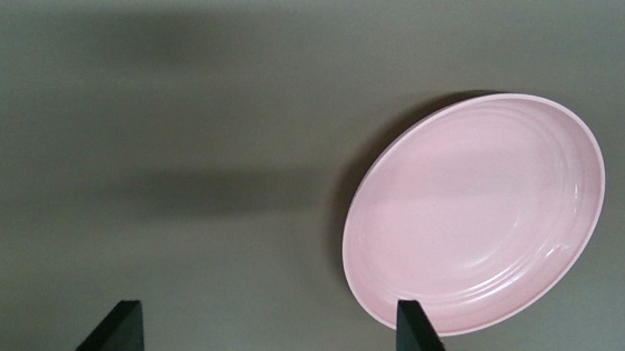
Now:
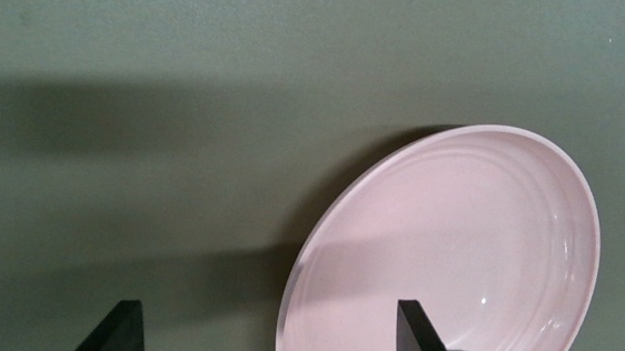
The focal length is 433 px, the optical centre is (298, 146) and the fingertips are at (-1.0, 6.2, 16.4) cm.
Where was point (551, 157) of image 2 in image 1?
[568, 121]
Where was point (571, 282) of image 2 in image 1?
[579, 215]
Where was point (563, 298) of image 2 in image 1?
[571, 227]
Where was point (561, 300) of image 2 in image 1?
[569, 229]
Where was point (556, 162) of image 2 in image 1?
[572, 126]
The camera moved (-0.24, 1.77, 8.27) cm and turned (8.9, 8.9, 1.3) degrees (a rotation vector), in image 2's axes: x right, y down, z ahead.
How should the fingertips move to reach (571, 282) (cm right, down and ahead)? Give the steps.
Same point in image 1: (579, 215)
Lens distortion: small
With the camera's turn undone = (579, 215) rotated by (-8.9, -8.9, -1.3) degrees = (501, 272)
Shift in x = 501 − 571 = -70 px
Pixels from centre = 501 − 298 = 203 px
Depth = (focal length × move right − pixels from centre × move ahead) / shift = (433 × (-0.24) − 203 × 8.27) / (-70) = (-103.92 − 1678.81) / (-70) = -1782.73 / (-70) = 25.5 cm
Right of the camera ≈ 16.3 cm
Down from the camera ≈ 8.1 cm
Offset = (right, down, depth) − fingertips = (16.3, 8.1, 25.5) − (-1.0, 6.2, 16.4) = (17.3, 1.9, 9.1) cm
Would the fingertips close on that exact spot? no
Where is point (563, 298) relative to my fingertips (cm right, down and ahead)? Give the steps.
Same point in image 1: (571, 227)
Lens distortion: small
With the camera's turn undone = (571, 227) rotated by (-8.9, -8.9, -1.3) degrees = (495, 284)
Shift in x = 495 − 563 = -68 px
Pixels from centre = 495 − 298 = 197 px
Depth = (focal length × move right − pixels from centre × move ahead) / shift = (433 × (-0.24) − 197 × 8.27) / (-68) = (-103.92 − 1629.19) / (-68) = -1733.11 / (-68) = 25.5 cm
Right of the camera ≈ 15.9 cm
Down from the camera ≈ 9.0 cm
Offset = (right, down, depth) − fingertips = (15.9, 9.0, 25.5) − (-1.0, 6.2, 16.4) = (16.9, 2.8, 9.1) cm
Would the fingertips close on that exact spot? no
